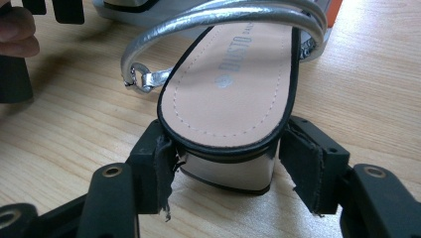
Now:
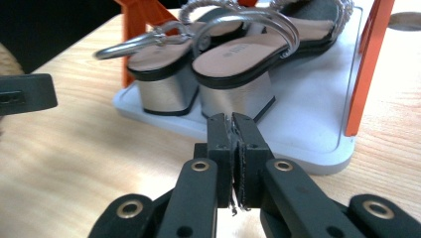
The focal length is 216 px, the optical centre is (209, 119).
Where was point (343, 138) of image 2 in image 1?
hidden
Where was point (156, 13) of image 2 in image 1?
out of view
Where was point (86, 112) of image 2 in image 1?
hidden
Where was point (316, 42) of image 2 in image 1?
out of view
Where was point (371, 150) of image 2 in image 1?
[342, 45]
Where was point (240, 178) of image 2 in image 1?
on the gripper
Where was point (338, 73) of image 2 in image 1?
out of view
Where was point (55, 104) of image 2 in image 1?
moved
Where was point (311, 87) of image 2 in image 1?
out of view
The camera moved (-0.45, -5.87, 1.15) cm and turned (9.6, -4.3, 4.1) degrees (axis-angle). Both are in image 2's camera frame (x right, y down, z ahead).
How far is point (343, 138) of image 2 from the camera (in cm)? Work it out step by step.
Match in image 1: hidden, so can't triangulate
Depth by eye ≈ 15.0 cm
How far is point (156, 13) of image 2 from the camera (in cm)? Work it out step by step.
Match in image 1: out of view, so can't triangulate
Depth by eye ≈ 27.5 cm
